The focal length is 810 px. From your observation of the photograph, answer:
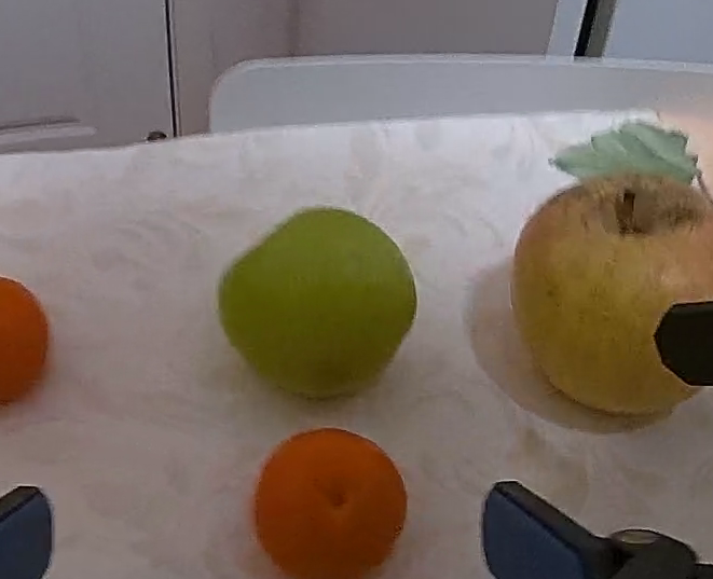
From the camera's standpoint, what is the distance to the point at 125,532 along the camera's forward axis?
195 mm

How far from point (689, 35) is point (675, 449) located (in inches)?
11.06

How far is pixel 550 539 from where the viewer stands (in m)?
0.116

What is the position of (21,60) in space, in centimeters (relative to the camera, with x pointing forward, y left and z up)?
(114.7, 51.7, 36.3)

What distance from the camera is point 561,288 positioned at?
0.212 m

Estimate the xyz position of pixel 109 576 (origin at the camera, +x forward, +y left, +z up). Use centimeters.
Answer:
(18.5, 6.1, -7.2)

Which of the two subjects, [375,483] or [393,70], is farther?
[393,70]

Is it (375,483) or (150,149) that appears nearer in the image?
(375,483)

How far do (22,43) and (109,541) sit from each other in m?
1.133

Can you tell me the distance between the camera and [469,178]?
0.315 m

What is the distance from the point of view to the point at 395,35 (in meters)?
0.688

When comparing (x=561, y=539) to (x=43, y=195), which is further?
(x=43, y=195)

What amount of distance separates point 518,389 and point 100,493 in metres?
0.127

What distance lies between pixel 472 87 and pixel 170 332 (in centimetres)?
16.2

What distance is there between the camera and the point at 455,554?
0.658 ft

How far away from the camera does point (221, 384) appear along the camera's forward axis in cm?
23.3

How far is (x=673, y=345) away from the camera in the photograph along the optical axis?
0.548 feet

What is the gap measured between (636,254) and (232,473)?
0.403 ft

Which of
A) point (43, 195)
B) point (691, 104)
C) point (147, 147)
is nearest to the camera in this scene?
point (43, 195)

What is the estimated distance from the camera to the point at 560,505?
21.4 cm

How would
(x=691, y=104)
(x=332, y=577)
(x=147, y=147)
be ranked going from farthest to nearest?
(x=691, y=104) > (x=147, y=147) > (x=332, y=577)

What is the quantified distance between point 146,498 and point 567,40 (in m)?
0.324

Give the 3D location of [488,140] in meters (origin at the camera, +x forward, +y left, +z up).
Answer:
(0.328, -0.055, 0.062)
